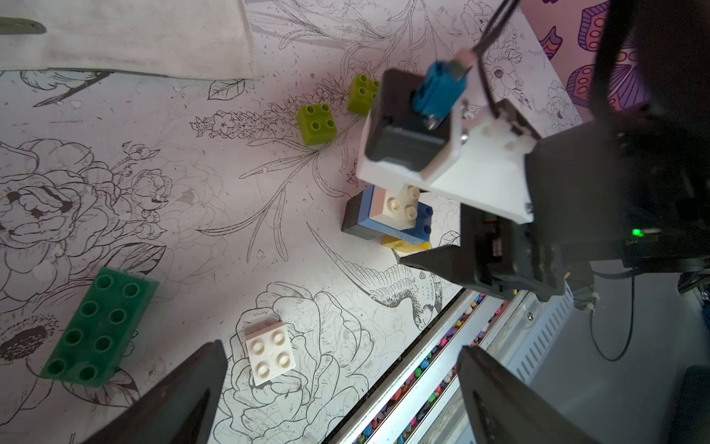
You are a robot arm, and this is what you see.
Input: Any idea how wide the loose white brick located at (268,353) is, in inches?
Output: ~1.2 in
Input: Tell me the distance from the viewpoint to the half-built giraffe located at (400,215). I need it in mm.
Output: ~191 mm
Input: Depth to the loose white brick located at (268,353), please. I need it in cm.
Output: ~19.1 cm
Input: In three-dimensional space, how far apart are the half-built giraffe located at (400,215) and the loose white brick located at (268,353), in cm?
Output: ~14.1 cm
